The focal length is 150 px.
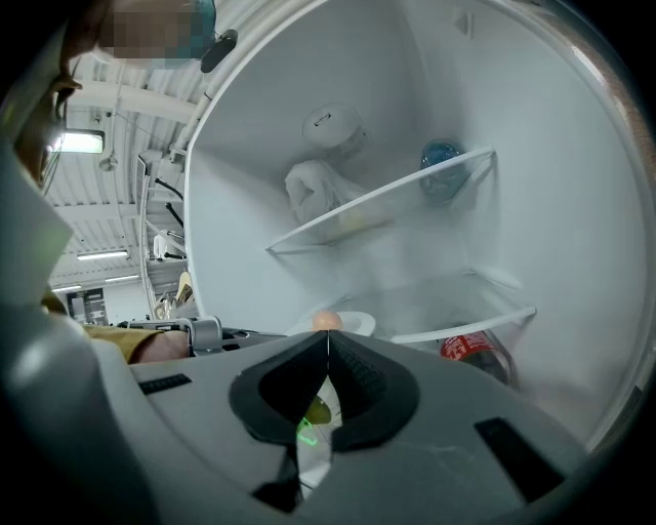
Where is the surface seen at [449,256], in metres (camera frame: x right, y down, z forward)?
(0.335, -0.009, 0.369)

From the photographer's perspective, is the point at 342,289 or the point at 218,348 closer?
the point at 218,348

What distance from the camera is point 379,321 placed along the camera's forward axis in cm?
47.4

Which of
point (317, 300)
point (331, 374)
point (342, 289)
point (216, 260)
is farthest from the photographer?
point (342, 289)

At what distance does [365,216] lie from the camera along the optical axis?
0.390 meters

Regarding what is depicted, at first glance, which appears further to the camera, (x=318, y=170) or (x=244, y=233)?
(x=318, y=170)

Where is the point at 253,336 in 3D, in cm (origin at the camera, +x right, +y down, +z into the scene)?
(-8.2, 8.4, 14.9)

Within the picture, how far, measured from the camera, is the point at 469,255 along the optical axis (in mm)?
313

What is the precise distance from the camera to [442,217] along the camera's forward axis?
0.372 metres

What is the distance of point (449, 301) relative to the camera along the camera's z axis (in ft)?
1.183

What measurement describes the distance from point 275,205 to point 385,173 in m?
0.334

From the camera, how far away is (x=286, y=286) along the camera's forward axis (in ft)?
1.101

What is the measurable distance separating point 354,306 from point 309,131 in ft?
1.682

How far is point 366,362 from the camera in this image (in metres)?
0.067

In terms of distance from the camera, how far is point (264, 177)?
1.135 ft

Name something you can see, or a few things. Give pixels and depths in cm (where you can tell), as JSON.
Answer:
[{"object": "plate", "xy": [346, 323]}, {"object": "white bag", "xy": [320, 194], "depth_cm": 36.1}, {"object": "brown egg", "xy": [326, 319]}, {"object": "blue-topped jar", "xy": [443, 159]}, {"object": "red-labelled cola bottle", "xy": [478, 354]}]

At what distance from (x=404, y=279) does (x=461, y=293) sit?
0.168 m

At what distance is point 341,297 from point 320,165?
1.329ft
